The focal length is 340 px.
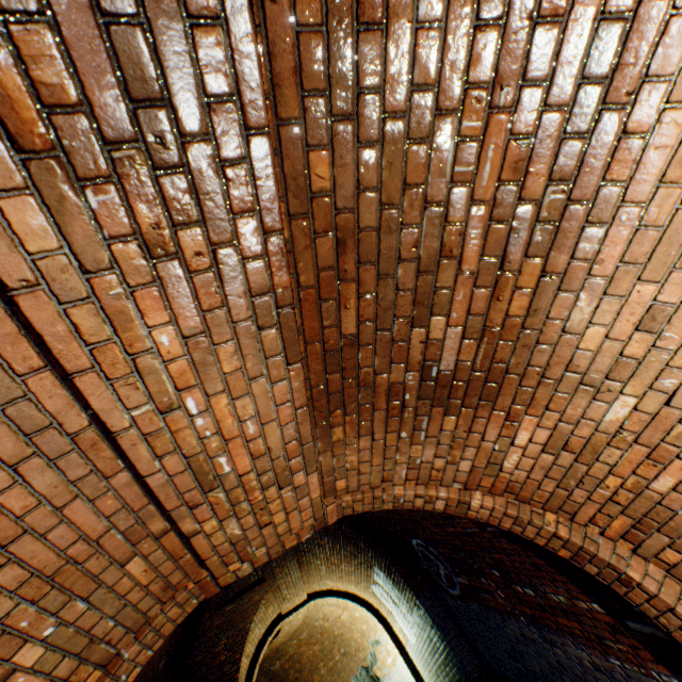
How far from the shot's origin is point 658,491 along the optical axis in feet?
6.52

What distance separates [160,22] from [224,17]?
0.16 metres

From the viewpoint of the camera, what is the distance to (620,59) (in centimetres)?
108

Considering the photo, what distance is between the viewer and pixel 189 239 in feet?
3.56

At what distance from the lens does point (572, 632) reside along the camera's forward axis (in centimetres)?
335

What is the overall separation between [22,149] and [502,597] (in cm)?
569

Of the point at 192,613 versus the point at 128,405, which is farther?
the point at 192,613

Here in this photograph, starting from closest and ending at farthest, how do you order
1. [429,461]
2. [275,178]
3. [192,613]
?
[275,178]
[429,461]
[192,613]

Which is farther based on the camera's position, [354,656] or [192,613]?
[354,656]

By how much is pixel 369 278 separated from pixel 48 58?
1.18 meters

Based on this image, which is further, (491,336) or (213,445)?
(491,336)

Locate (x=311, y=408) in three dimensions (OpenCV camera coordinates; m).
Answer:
(-0.17, 0.40, 2.00)

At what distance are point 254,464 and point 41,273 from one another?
1286 mm

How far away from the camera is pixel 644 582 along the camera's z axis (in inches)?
86.0

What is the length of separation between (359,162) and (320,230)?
11.4 inches

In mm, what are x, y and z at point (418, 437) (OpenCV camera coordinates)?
(534, 667, 2357)

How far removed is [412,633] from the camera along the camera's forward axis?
835 cm

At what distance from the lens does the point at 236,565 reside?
2307 millimetres

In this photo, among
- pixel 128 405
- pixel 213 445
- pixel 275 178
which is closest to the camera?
pixel 275 178

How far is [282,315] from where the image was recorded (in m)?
1.42

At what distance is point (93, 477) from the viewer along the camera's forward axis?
146cm

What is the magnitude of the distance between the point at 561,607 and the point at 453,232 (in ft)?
13.1

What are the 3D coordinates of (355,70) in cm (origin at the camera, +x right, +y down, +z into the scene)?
(5, -87, 110)
